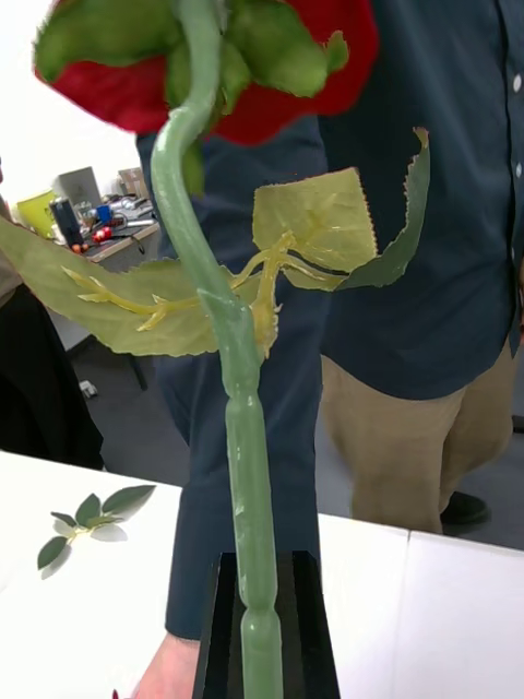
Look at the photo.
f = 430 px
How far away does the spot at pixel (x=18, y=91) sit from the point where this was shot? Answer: Looks like 220.6 cm.
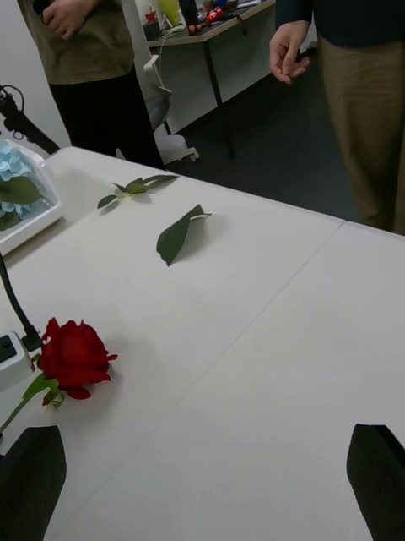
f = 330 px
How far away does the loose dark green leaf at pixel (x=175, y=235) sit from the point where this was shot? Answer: Looks like 46.9 cm.
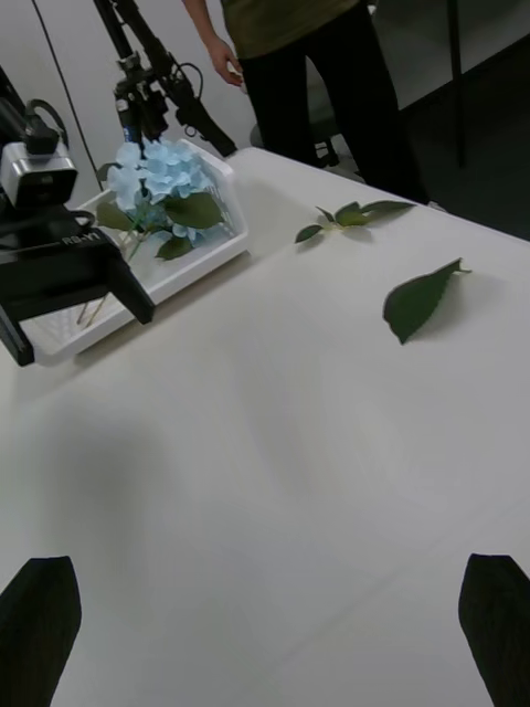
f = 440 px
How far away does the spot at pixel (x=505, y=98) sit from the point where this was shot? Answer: Looks like 220.7 cm.
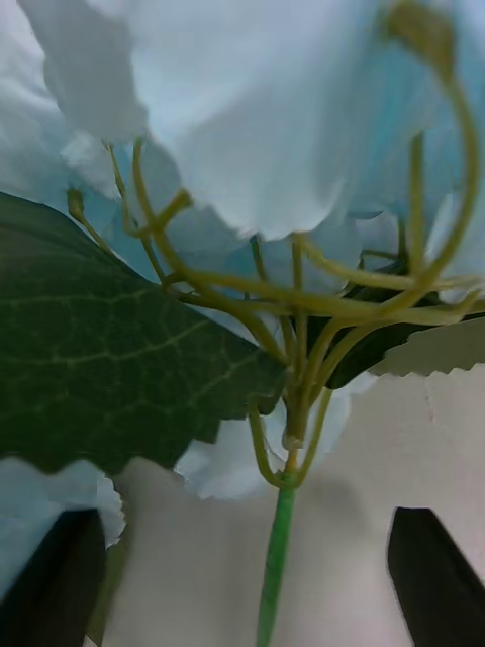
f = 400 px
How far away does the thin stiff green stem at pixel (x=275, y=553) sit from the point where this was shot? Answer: Looks like 12.0 cm.
